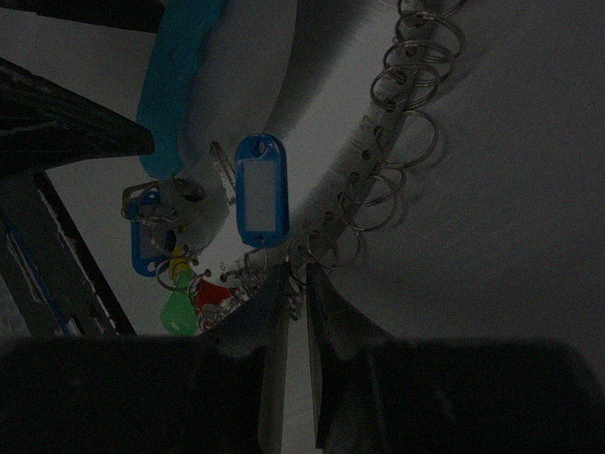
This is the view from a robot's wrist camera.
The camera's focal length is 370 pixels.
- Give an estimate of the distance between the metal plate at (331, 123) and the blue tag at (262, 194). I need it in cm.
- Roughly 4.0cm.
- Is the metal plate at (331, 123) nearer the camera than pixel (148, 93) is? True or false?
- True
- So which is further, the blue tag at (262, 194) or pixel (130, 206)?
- The farther one is pixel (130, 206).
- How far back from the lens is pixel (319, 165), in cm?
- 15.3cm.
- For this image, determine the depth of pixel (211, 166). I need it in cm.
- It's roughly 18.5cm from the lens.
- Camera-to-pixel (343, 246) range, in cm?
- I'd estimate 15.3cm.
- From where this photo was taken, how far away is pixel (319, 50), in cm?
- Maybe 14.7cm.
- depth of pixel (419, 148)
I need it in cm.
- Around 13.3cm.
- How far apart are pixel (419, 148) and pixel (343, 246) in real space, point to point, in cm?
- They're about 4.8cm apart.
